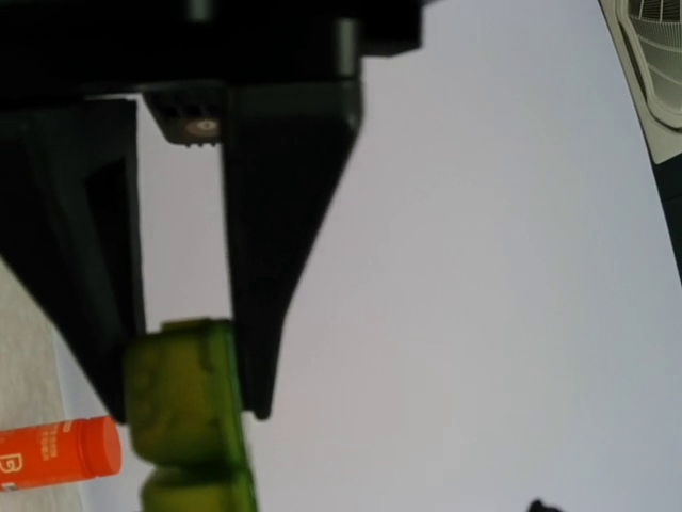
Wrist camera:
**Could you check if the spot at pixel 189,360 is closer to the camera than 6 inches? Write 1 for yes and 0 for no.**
1

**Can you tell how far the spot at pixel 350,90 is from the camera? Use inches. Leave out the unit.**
3.1

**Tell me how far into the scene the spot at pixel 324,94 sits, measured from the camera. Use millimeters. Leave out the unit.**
77

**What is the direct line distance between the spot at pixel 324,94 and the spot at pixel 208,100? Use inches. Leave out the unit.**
4.2

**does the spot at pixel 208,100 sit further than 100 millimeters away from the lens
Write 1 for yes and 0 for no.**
1

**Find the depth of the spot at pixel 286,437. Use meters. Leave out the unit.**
0.670

